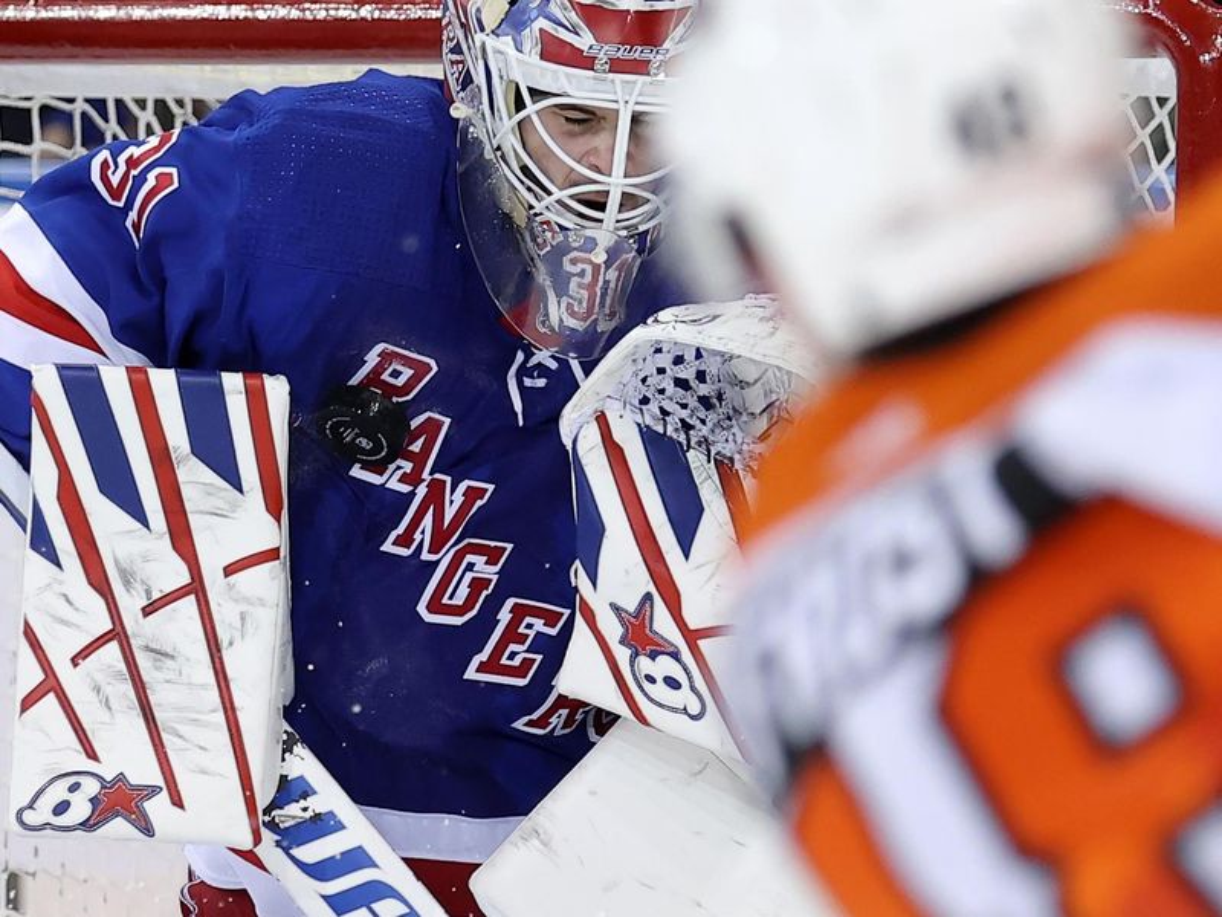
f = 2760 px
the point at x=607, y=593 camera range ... 2.15 meters
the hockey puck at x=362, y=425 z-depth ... 2.20 meters
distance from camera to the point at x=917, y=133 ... 1.24 meters
